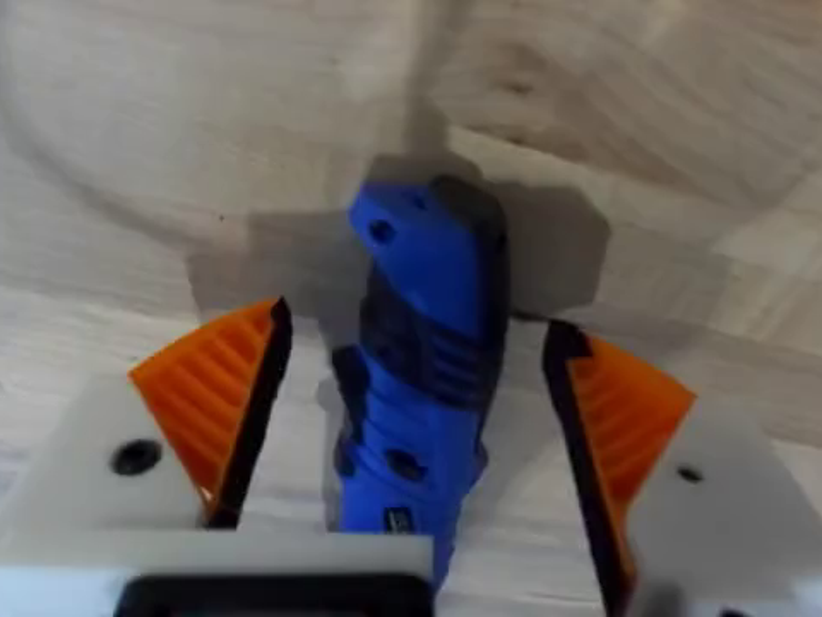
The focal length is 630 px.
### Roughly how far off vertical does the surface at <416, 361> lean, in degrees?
about 71 degrees

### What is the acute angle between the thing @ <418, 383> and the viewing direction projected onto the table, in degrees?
about 8 degrees

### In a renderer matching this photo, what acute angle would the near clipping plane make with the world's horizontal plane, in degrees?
about 37 degrees

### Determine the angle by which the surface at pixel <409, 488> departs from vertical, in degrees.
about 63 degrees

